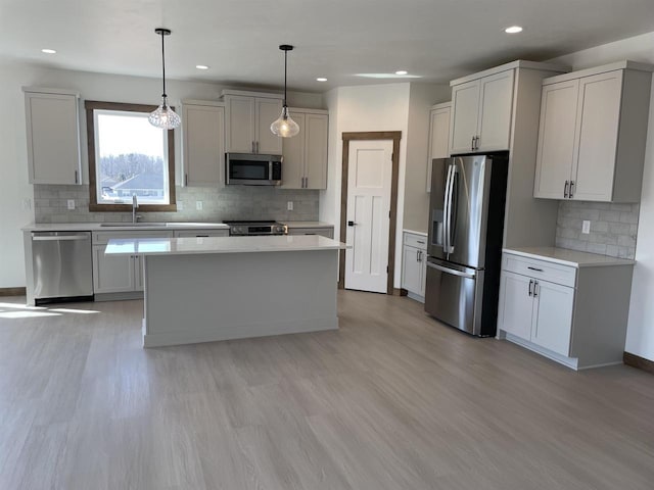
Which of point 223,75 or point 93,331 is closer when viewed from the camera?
point 93,331

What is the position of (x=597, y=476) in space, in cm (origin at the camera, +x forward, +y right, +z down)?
(246, 140, 120)

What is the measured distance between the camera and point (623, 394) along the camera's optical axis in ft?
11.4

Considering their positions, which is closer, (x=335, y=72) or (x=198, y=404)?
(x=198, y=404)

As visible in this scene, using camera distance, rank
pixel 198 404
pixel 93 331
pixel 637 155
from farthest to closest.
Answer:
pixel 93 331 → pixel 637 155 → pixel 198 404

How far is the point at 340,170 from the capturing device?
6453 mm

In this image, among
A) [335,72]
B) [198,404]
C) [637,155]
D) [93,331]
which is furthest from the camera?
[335,72]

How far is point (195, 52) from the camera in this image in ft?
15.6

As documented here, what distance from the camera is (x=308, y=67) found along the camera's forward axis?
5328 millimetres

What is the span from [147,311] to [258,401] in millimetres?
1536

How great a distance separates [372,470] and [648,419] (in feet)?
6.49

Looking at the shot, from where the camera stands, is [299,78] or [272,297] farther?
[299,78]

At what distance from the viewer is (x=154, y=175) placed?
630 cm

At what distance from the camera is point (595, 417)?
10.2 feet

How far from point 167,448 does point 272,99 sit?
486cm

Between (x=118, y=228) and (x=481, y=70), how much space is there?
4.52m

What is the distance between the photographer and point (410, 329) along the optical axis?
192 inches

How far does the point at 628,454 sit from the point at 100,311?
16.3 feet

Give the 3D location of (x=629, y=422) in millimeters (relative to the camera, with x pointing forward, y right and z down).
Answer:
(3059, 1955, 1144)

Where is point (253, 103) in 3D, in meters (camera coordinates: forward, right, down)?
(6.28, -0.97, -1.88)

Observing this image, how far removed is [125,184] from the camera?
20.2 feet

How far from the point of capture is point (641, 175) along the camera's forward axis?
3.88 meters

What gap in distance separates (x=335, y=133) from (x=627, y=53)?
3.49 metres
